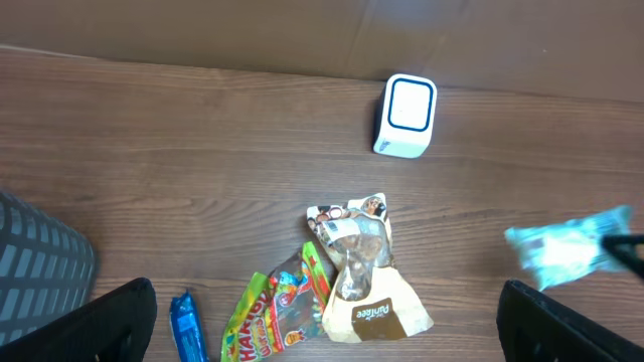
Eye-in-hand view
What is the distance between the camera and the spot at pixel (568, 292) in inches? Leave out the unit.
=> 22.3
Determine whether the spot at pixel (337, 259) is positioned at a distance of less than 10 in from the camera.
=> No
How far from the camera would you say the spot at pixel (62, 52) is in inches? Leave out the unit.
=> 22.6
What's the depth to the spot at pixel (65, 251) in inches? Leave out the unit.
=> 14.9
the depth at the spot at pixel (580, 76) in inches? Leave out the unit.
=> 25.3
What depth would a depth sensor at the camera report for the spot at pixel (391, 141) in inches? Leave out the unit.
=> 21.8
What distance is there between the spot at pixel (568, 292) and the spot at pixel (65, 251) in inches? Leave out the unit.
=> 30.0
